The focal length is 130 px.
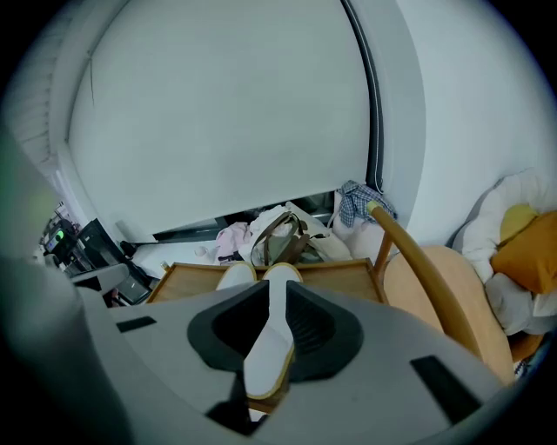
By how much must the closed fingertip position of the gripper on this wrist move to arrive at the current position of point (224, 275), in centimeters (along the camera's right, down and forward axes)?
(-13.5, 9.3, 20.7)

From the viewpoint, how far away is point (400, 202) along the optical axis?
39.9cm

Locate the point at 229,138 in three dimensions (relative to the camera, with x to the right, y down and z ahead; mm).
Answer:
(-213, -347, 488)

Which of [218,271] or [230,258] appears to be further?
[230,258]

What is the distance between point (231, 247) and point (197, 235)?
1.666 feet

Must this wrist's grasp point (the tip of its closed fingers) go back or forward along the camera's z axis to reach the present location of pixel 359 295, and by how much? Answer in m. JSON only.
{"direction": "forward", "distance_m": 0.108}

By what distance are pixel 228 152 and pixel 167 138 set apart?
0.348m

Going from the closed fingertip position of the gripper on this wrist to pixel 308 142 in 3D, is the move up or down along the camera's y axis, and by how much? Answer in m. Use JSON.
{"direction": "up", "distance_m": 0.377}

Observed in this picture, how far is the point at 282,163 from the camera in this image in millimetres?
560

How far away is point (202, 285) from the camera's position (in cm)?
31.7

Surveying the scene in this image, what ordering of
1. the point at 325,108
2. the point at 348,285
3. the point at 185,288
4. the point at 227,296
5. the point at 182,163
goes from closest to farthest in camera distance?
the point at 227,296
the point at 348,285
the point at 185,288
the point at 325,108
the point at 182,163

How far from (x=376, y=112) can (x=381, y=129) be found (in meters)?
0.071

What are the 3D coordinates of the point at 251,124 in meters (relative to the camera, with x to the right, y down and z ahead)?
(-0.111, -0.385, 0.457)

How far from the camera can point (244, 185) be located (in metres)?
0.626

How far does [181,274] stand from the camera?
0.362 metres

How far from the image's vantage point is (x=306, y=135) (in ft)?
1.576

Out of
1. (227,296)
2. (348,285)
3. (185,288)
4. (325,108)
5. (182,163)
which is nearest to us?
(227,296)

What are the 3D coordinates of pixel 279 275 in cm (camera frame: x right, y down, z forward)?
(0.1, 12.2, 27.7)

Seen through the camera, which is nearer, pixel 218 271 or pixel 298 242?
pixel 218 271

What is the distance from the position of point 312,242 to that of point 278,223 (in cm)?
18.4

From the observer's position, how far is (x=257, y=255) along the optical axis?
0.598 meters

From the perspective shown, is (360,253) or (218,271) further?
(360,253)

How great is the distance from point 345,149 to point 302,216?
1.192ft

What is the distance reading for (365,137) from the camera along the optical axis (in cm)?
46.5

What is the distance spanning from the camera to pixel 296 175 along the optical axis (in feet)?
1.944

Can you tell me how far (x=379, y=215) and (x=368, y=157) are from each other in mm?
496

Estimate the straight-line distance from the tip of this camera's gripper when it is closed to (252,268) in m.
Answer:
0.228
